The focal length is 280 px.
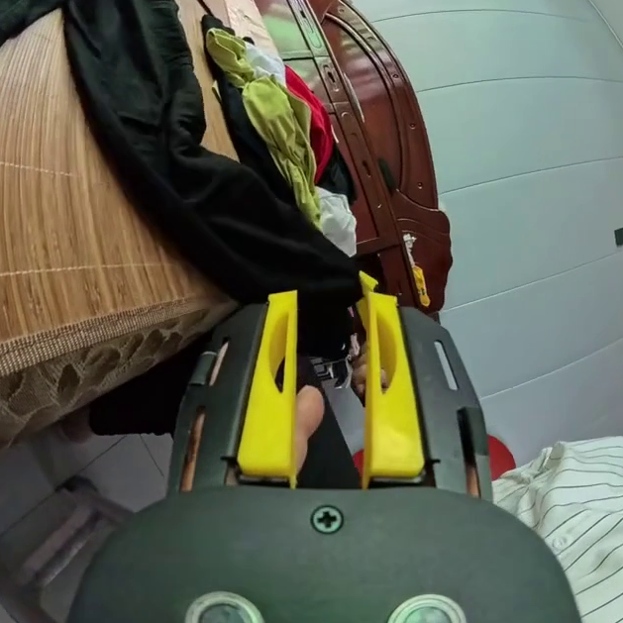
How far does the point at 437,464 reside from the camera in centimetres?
6.1

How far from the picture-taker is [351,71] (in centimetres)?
117.1

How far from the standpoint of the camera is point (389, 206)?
119.1 cm

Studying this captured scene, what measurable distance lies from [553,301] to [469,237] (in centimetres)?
70.8

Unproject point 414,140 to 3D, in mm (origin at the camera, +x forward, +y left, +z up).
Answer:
(1229, -529, 890)

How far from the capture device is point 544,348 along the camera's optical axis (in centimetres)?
140.6

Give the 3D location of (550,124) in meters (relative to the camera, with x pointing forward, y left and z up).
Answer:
(1.057, -1.431, 1.125)

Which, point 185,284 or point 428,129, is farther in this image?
point 428,129

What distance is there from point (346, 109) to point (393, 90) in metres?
0.374

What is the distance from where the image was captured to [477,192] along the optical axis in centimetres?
128.9

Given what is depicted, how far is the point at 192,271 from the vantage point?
263mm

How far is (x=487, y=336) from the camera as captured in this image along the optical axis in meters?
1.490

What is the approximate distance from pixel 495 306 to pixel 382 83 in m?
1.423

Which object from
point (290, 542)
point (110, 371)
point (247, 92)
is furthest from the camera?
point (247, 92)

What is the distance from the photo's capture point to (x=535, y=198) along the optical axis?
121.2 cm

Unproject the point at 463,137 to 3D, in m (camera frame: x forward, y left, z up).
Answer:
(1.221, -0.830, 0.961)

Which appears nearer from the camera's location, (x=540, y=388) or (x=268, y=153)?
(x=268, y=153)

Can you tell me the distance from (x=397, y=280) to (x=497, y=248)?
68.6cm

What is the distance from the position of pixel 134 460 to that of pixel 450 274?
1.636m

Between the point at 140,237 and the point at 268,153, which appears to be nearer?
the point at 140,237

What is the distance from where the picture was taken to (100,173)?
6.82 inches

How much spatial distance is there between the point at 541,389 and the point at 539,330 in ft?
1.459

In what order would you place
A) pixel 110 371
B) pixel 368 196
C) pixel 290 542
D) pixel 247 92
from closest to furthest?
pixel 290 542
pixel 110 371
pixel 247 92
pixel 368 196
